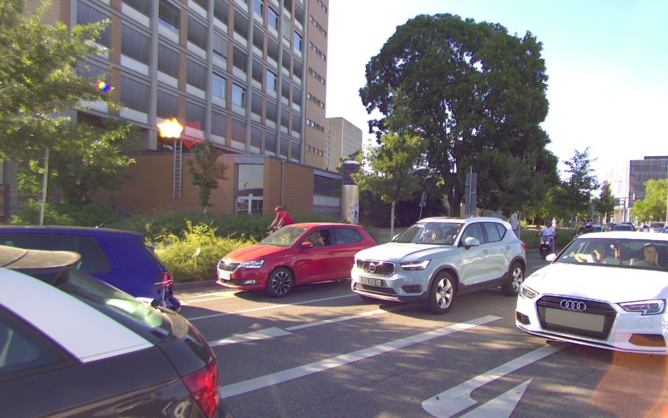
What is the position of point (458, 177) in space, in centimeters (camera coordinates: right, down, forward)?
(1034, -251, 3458)

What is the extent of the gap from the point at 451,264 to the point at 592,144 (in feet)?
99.9

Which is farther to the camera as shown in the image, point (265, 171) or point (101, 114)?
point (101, 114)

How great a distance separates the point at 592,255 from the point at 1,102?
10254mm

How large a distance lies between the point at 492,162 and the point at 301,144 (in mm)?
32743

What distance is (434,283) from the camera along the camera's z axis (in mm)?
6823

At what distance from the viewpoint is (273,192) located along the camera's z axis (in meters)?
28.0

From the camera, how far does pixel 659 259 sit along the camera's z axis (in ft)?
17.2

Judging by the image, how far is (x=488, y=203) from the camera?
154 feet

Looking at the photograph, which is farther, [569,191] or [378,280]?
[569,191]

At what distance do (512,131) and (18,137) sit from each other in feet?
109

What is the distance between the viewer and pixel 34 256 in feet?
5.36

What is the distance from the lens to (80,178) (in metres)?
26.0

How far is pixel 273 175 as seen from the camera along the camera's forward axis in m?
28.0

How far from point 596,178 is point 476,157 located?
9142 mm

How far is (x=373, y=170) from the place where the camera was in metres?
15.6

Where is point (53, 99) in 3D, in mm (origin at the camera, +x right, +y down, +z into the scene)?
(-5999, -2240, 9393)

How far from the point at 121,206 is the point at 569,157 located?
32675 mm

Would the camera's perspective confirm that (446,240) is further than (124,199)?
No

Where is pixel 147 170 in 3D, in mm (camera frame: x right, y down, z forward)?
(-12777, -2552, 29782)

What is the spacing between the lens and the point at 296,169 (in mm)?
30703

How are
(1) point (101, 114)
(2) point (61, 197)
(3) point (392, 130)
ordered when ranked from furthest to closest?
1. (1) point (101, 114)
2. (2) point (61, 197)
3. (3) point (392, 130)

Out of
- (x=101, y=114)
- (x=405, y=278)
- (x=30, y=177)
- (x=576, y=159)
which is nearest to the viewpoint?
(x=405, y=278)
